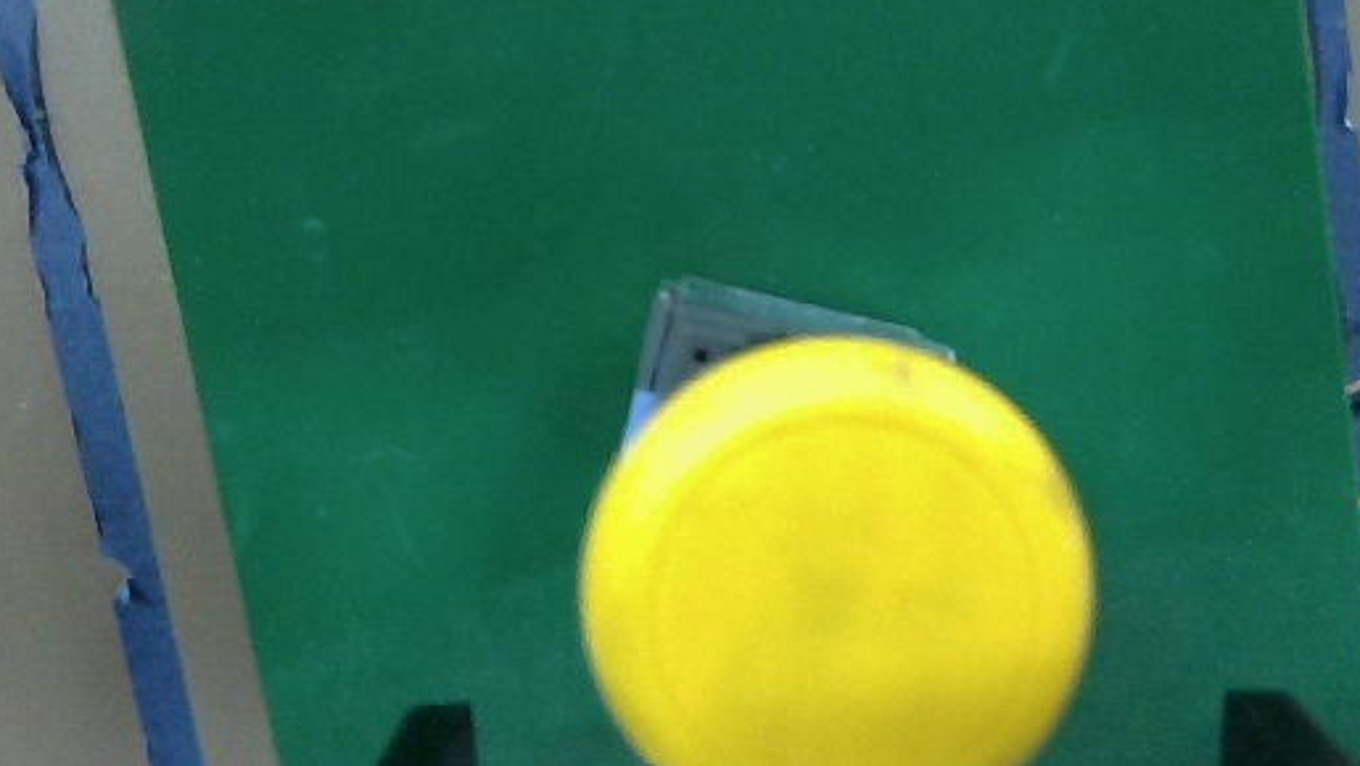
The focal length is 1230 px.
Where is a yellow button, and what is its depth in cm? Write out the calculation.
Pixel: (835, 558)
Opposite edges: (582, 590), (1091, 590)
Size in the image = 1091 - 582 = 509 px
True size: about 5.6 cm
Depth = focal length * true size / size in the image = 1230 * 5.6 / 509 = 13.5 cm
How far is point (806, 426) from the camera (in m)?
0.127
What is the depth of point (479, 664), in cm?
16.3
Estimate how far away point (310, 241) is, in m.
0.155
